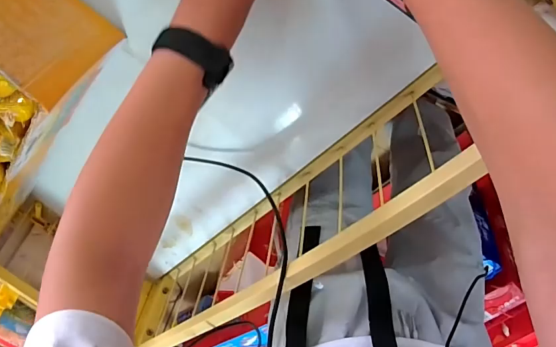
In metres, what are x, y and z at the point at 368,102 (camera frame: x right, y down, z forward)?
(0.108, -0.085, 0.472)

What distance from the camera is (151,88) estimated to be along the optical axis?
0.882ft

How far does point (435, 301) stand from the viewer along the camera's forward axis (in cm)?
53.1

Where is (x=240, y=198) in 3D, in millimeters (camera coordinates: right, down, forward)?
(-54, 36, 599)

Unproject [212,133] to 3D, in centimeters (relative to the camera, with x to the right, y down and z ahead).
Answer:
(-8.4, -5.2, 52.5)

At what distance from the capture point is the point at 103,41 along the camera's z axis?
42.8cm

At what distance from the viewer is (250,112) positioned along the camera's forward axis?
0.499 metres

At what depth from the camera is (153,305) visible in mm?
732

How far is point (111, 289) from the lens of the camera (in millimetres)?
245

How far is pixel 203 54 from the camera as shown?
0.308 metres

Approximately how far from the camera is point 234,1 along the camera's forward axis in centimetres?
31.9

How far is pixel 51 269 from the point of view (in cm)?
25.1
